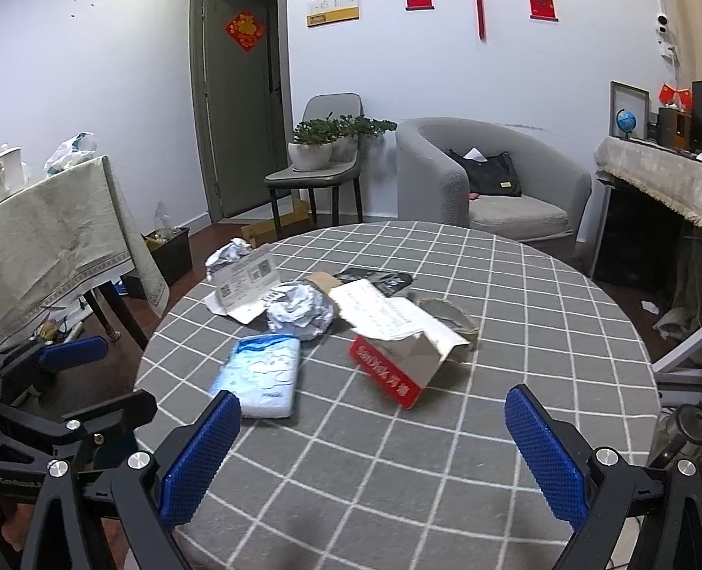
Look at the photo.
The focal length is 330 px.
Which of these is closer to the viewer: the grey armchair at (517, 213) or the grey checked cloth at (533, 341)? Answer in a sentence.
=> That's the grey checked cloth.
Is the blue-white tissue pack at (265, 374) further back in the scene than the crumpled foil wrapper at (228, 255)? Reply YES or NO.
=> NO
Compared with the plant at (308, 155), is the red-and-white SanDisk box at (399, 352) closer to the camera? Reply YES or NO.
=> YES
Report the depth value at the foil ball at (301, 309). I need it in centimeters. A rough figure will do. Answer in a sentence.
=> It's roughly 25 centimetres from the lens.
